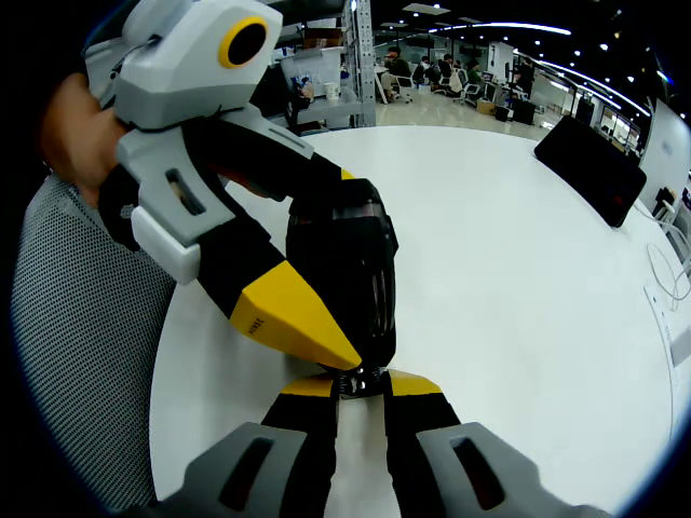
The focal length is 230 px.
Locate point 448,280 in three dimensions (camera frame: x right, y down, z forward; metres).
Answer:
(0.069, 0.011, 0.157)

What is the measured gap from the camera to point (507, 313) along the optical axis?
134mm

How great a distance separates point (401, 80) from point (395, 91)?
26.3 centimetres

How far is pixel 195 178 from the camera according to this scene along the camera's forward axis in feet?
0.210

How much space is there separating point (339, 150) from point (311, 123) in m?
0.712

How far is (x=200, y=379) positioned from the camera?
0.120m

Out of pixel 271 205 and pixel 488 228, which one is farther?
pixel 271 205

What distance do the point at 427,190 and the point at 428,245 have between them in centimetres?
8.4

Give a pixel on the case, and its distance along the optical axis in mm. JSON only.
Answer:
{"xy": [363, 254], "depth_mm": 77}

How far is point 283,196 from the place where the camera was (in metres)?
0.132

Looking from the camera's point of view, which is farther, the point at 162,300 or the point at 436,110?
the point at 436,110

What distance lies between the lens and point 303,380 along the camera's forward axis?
0.089 metres

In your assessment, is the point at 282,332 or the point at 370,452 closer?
the point at 282,332

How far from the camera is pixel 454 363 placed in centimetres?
11.9

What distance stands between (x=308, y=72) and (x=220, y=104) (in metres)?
1.055

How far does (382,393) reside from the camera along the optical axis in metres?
0.111

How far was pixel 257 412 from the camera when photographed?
0.354 ft

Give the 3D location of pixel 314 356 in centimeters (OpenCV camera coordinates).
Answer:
(-1.4, 3.2, 7.4)
